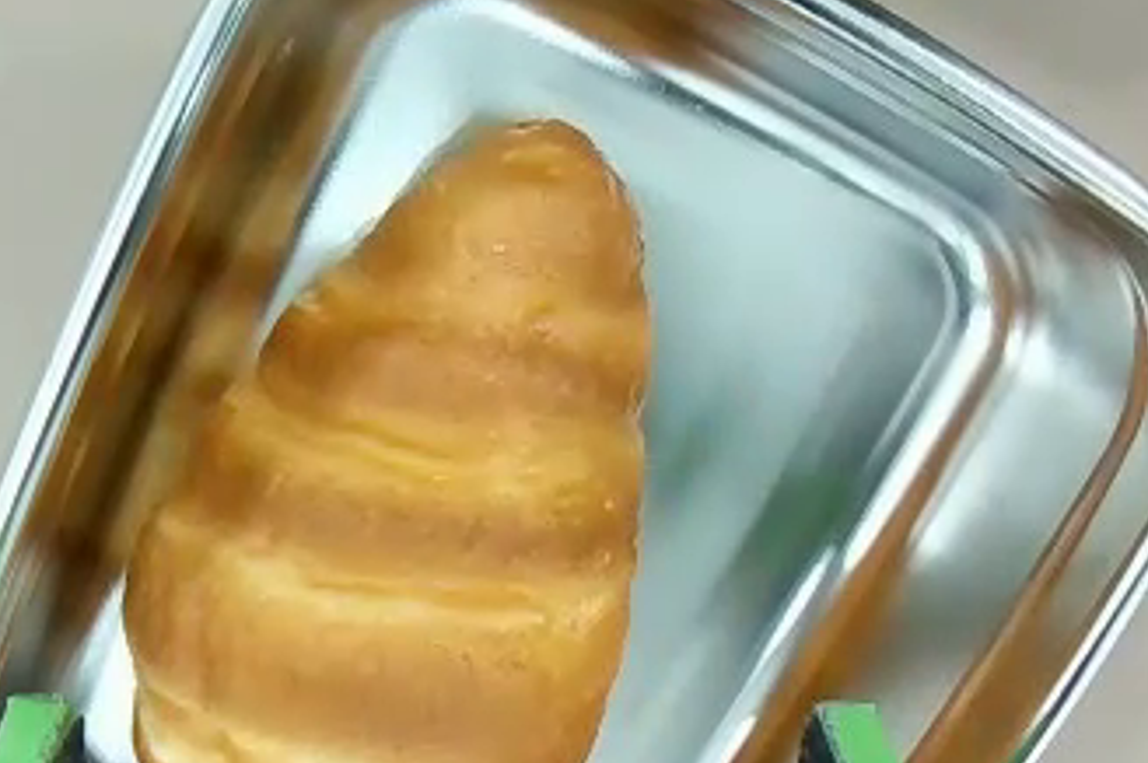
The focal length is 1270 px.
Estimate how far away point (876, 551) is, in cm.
18.7
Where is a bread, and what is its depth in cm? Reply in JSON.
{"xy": [379, 572], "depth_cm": 15.2}
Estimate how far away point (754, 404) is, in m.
0.185
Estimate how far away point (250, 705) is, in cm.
15.3
